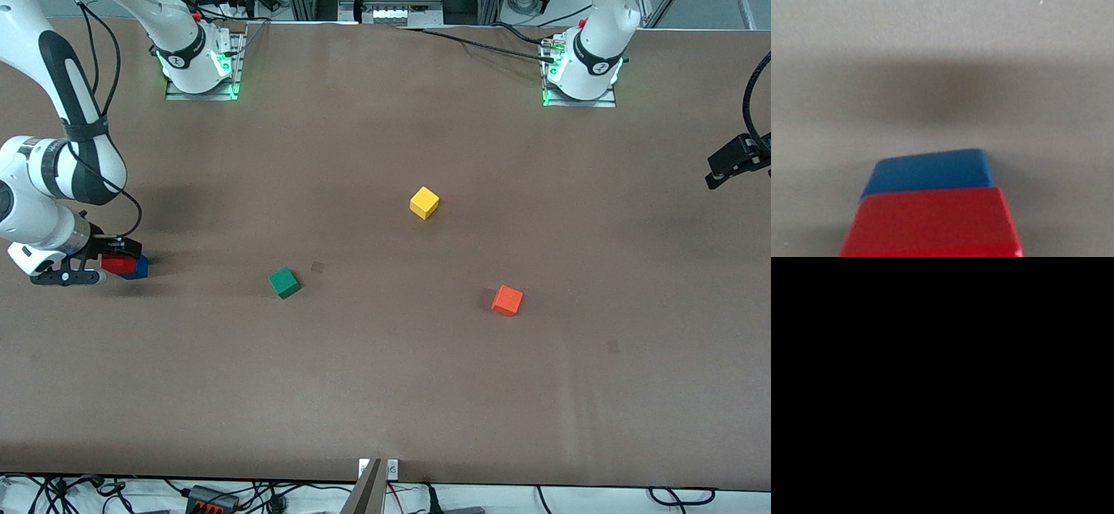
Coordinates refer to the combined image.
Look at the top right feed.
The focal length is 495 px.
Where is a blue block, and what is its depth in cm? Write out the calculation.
Pixel: (928, 172)
Opposite edges: (870, 179), (989, 166)
Size in the image = √((989 − 870)² + (179 − 166)²) = 120 px
True size ≈ 4.9 cm
Depth = focal length × true size / size in the image = 495 × 4.9 / 120 = 20.2 cm
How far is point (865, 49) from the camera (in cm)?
21.1
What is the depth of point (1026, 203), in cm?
23.1
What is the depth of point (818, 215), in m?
0.228
